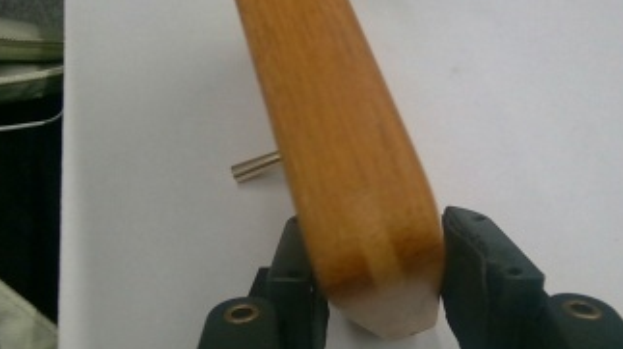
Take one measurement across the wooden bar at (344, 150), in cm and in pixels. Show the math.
Physical size ~ 2.3 cm
Opposite edges: (284, 168), (407, 133)
Size in pixels = sqrt((407 - 284)**2 + (168 - 133)**2) = 128 px
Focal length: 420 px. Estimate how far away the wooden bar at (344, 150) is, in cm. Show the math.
Distance from the camera = focal length * physical size / size in pixels = 420 * 2.3 / 128 = 7.5 cm
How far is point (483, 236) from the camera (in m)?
0.086
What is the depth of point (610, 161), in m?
0.250
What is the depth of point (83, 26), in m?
0.203
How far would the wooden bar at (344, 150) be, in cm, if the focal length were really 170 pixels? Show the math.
Distance from the camera = focal length * physical size / size in pixels = 170 * 2.3 / 128 = 3.1 cm
